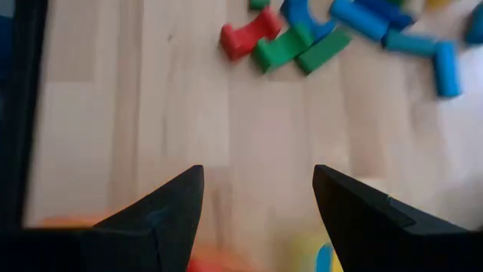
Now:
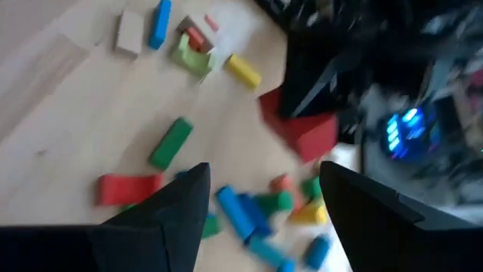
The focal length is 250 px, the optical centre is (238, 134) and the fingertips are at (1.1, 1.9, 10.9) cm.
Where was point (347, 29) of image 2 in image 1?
out of view
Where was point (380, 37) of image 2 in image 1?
out of view
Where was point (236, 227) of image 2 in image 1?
[366, 33]
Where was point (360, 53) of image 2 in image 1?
out of view
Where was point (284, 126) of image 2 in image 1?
out of view
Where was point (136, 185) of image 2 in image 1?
[251, 30]
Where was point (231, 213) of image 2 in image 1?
[354, 21]
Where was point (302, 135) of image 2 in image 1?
out of view
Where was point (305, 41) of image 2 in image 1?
out of view
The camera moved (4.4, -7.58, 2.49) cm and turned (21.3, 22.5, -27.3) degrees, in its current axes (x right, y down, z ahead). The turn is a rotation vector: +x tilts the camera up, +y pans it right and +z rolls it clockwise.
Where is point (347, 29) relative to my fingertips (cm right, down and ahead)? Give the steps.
In image 1: out of view, so can't triangulate
Depth by eye: about 17.7 cm
Right of the camera = (x - centre x) * depth / focal length = (347 - 238) * 17.7 / 250 = 7.7 cm
Down from the camera = (y - centre y) * depth / focal length = (29 - 134) * 17.7 / 250 = -7.4 cm
Offset = (right, down, depth) - fingertips = (7.7, -7.4, 17.7) - (1.1, 1.9, 10.9) = (6.6, -9.3, 6.8) cm
Would closing now pinch that exact spot? no
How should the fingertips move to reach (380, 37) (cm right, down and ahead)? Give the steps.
In image 1: out of view, so can't triangulate
Depth by eye: about 21.4 cm
Right of the camera = (x - centre x) * depth / focal length = (380 - 238) * 21.4 / 250 = 12.2 cm
Down from the camera = (y - centre y) * depth / focal length = (37 - 134) * 21.4 / 250 = -8.3 cm
Offset = (right, down, depth) - fingertips = (12.2, -8.3, 21.4) - (1.1, 1.9, 10.9) = (11.1, -10.2, 10.5) cm
Would closing now pinch that exact spot? no
